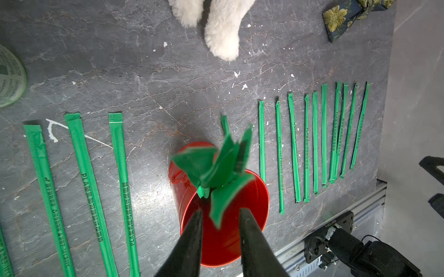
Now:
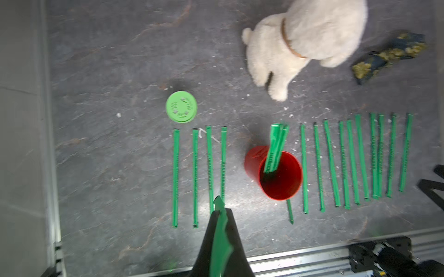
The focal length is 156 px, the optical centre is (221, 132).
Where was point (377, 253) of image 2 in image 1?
[328, 238]
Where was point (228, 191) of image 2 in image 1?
[142, 230]
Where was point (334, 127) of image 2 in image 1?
[299, 103]
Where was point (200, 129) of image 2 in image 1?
[51, 123]
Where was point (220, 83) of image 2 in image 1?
[91, 9]
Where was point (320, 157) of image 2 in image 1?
[282, 146]
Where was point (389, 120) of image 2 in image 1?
[351, 92]
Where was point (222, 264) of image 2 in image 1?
on the gripper
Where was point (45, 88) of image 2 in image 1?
out of view
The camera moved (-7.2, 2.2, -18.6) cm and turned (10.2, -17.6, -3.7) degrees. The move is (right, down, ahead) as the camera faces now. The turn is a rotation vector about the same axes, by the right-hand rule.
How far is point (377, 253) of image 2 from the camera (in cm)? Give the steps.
Match in image 1: (328, 238)
Lens distortion: small, but non-square pixels can throw off triangulation
Estimated depth ~ 44.3 cm
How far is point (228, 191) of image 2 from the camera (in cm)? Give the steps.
Match in image 1: (142, 230)
Lens distortion: small, but non-square pixels can throw off triangulation
Estimated depth ~ 41.1 cm
